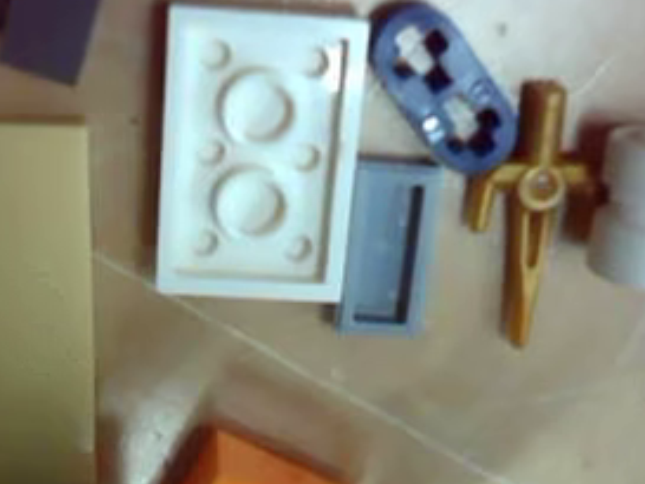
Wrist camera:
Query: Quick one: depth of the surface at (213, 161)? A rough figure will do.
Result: 13 centimetres
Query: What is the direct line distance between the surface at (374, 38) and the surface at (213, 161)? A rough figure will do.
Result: 3 centimetres
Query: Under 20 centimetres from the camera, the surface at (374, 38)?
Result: yes
